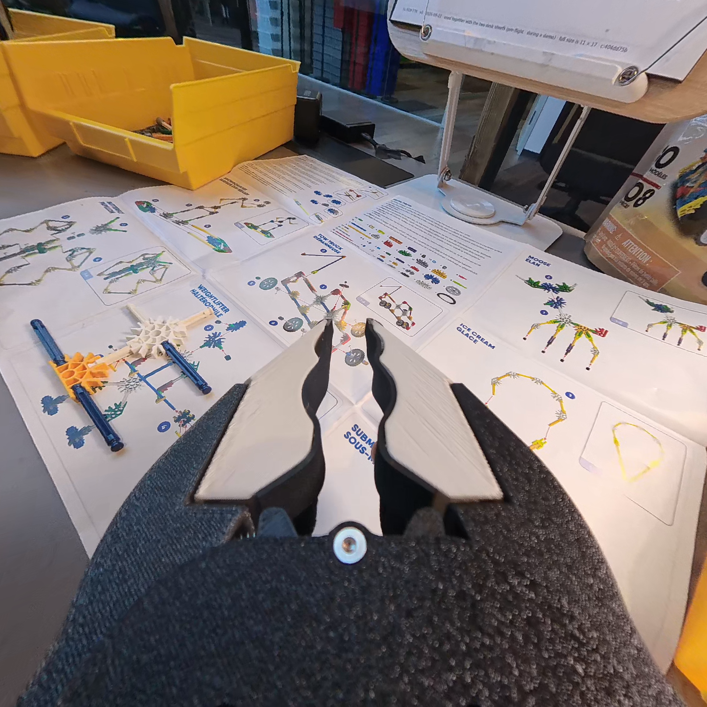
**Which is nearest the camera out of pixel (190,234) and pixel (240,85)?
1: pixel (190,234)
2: pixel (240,85)**
1

**Find the distance between pixel (690,236) and the camera.
1: 27.5 cm
2: 15.6 cm
3: 48.5 cm
4: 85.5 cm**
1

**Using depth, how far is pixel (100,598) from pixel (240,85)?
1: 49.8 cm
2: 14.5 cm
3: 26.9 cm**
1

**Would you say pixel (100,598) is behind pixel (340,202), depth-wise, from the camera's view?
1: Yes
2: No**
2

**I'm wondering how far pixel (574,689) is from pixel (690,236).
1: 10.2 cm
2: 40.0 cm
3: 16.1 cm
4: 25.4 cm**
2

